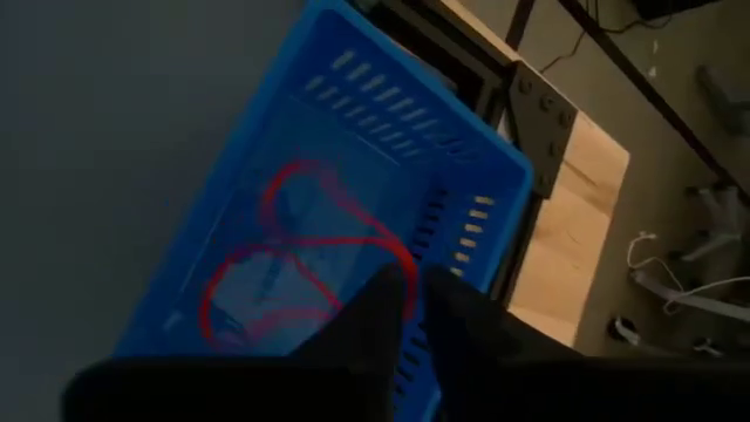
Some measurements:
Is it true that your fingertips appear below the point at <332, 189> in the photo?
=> Yes.
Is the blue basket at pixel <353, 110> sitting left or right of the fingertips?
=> Left!
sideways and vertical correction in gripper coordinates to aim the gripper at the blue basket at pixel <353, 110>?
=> It's 2.1 cm left and 3.9 cm up.
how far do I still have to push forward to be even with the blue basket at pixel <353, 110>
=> 7.6 cm along the approach axis.
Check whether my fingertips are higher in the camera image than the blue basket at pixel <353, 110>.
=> No.
